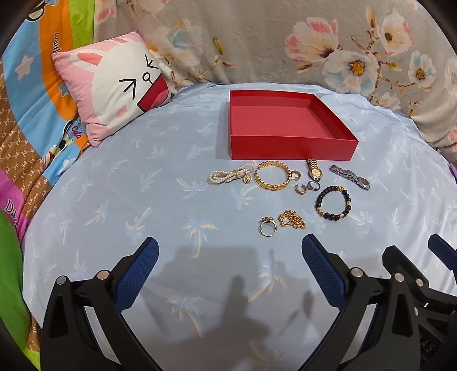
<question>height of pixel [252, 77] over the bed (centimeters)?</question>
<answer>It's 5.1 cm up.</answer>
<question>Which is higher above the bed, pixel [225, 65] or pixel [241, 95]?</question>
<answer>It's pixel [225, 65].</answer>
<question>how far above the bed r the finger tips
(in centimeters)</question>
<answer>The drop is 7.2 cm.</answer>
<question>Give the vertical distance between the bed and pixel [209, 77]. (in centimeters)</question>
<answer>It's 5.1 cm up.</answer>
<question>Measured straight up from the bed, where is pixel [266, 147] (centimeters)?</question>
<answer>It's 2.7 cm up.</answer>
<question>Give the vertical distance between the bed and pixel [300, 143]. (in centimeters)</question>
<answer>It's 3.6 cm up.</answer>
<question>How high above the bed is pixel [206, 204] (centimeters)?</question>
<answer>Its height is 0.0 cm.</answer>
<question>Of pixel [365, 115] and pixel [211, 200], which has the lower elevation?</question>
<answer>Pixel [211, 200] is lower.</answer>
